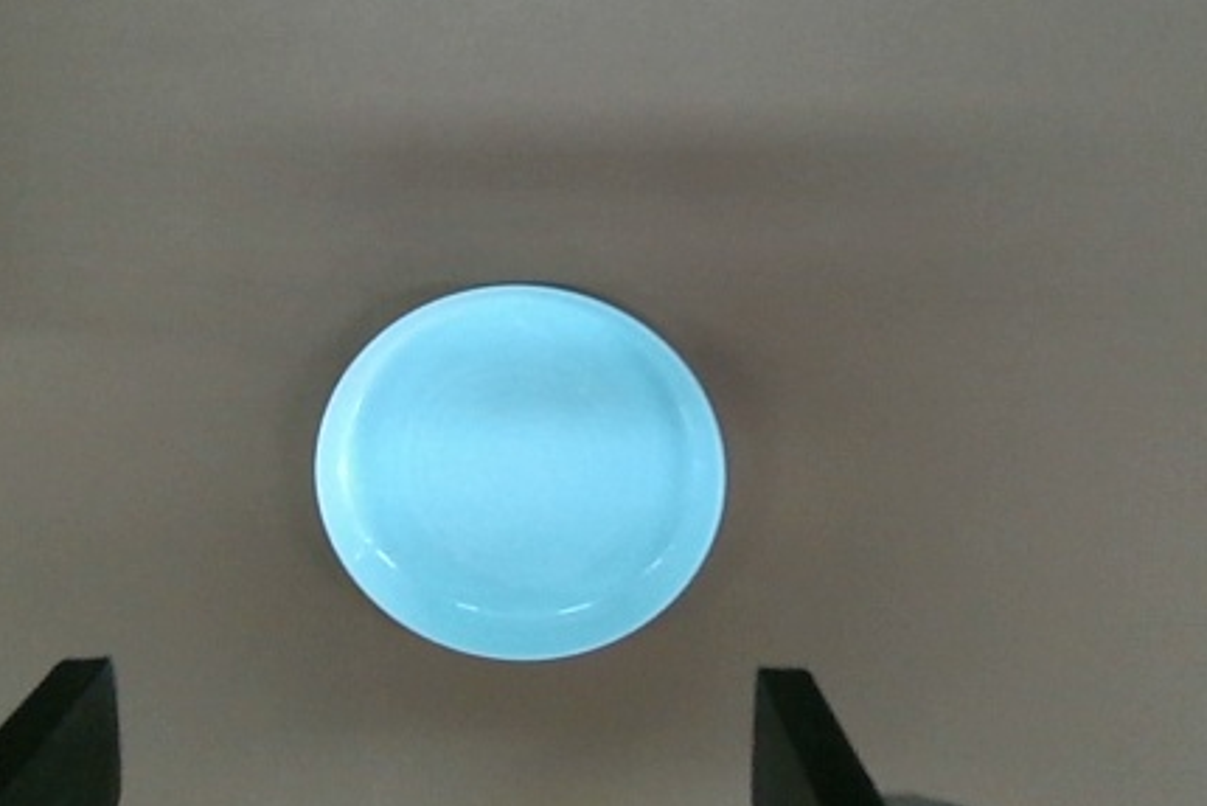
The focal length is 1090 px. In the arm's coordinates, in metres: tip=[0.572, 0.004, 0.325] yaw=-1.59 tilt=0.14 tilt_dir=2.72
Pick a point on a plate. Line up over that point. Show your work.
Plate: at (517, 473)
Spot straight below the gripper: (526, 254)
Error right in the image ≈ -0.005 m
Error up in the image ≈ -0.104 m
Image right, in the arm's axes = (cos(yaw), sin(yaw)) = (cos(-1.59), sin(-1.59)) = (-0.019, -1.000)
Image up, in the arm's axes = (-sin(yaw), cos(yaw)) = (1.000, -0.019)
Move = error right × image right + error up × image up = -0.005 × (-0.019, -1.000) + (-0.104) × (1.000, -0.019) = (-0.104, 0.007) m
Target = tip + move = (0.572, 0.004) + (-0.104, 0.007) = (0.468, 0.011) m
Distance to move = √((-0.104)² + 0.007²) = 0.104 m
Lined up to begin with (within 0.02 m)? 0.104 ≥ 0.02, so no
